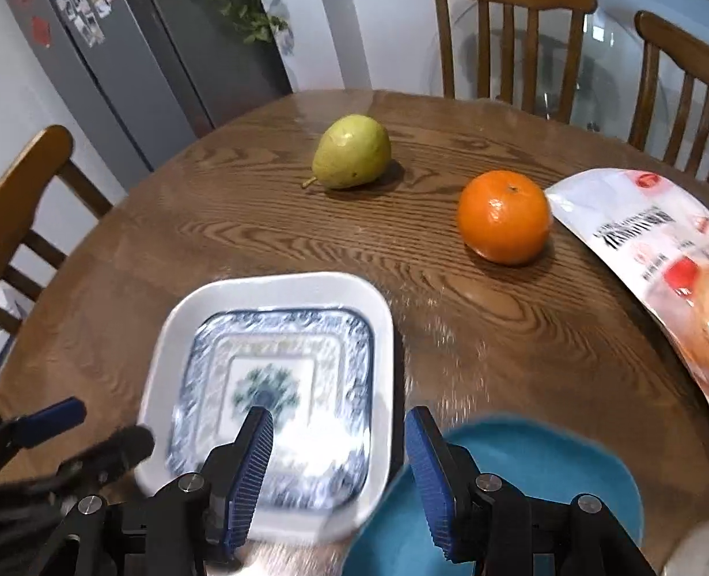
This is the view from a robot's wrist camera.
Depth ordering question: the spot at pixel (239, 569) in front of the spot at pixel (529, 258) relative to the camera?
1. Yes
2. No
1. Yes
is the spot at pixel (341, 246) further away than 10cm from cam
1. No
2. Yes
2. Yes
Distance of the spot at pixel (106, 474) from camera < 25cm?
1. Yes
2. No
1. Yes
